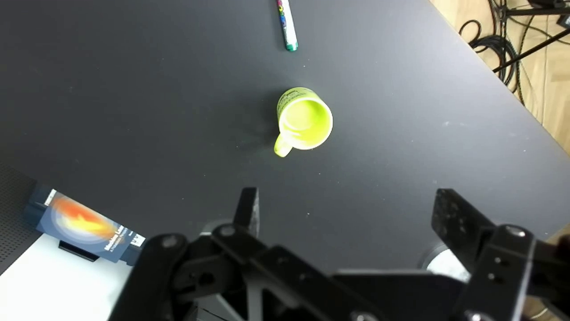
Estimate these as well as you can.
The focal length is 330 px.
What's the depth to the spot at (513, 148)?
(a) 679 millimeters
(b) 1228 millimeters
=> (a) 679 millimeters
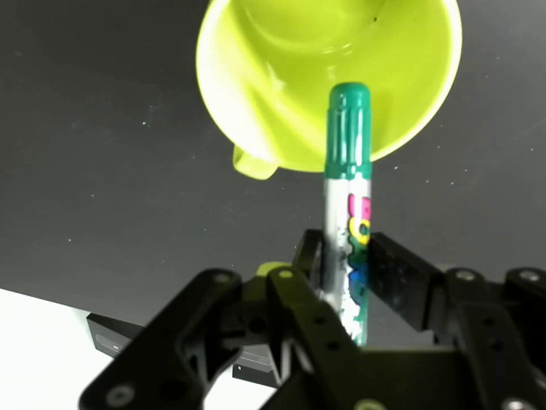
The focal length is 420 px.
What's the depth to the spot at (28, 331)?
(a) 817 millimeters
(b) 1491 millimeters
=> (a) 817 millimeters
